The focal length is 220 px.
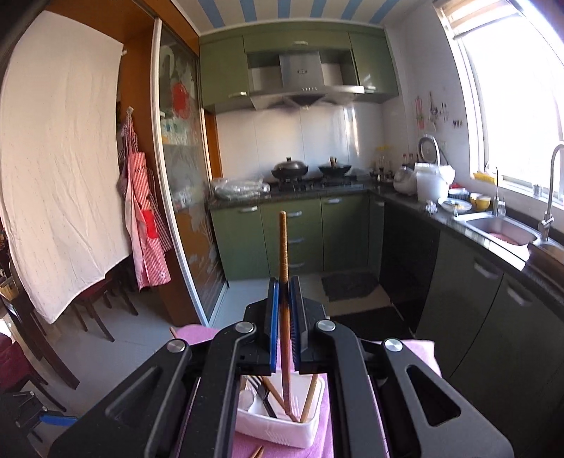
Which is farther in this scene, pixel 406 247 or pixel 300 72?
pixel 300 72

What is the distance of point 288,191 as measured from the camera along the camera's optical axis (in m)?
1.729

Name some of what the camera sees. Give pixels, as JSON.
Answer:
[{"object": "dark brown chopstick", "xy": [283, 247]}, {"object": "sink counter", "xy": [501, 229]}, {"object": "holder", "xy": [282, 426]}]

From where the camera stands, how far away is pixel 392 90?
1463 millimetres

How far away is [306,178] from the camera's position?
1.993 m

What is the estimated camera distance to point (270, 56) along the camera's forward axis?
1497mm

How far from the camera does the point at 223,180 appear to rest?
1.744 meters

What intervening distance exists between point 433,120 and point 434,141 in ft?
1.126

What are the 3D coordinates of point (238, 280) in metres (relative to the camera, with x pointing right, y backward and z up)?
(-0.384, -1.946, -0.438)

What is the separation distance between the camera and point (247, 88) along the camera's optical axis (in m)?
1.512

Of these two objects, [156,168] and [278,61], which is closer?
[156,168]

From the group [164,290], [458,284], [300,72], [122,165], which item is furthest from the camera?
[300,72]

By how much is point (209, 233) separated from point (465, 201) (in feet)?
6.005

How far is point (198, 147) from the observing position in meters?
1.595

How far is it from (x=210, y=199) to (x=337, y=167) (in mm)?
1088

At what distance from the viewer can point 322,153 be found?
2.057m

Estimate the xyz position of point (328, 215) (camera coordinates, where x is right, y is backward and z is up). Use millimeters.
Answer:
(383, -1704, 135)

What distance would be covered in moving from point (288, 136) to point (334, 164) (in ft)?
2.135
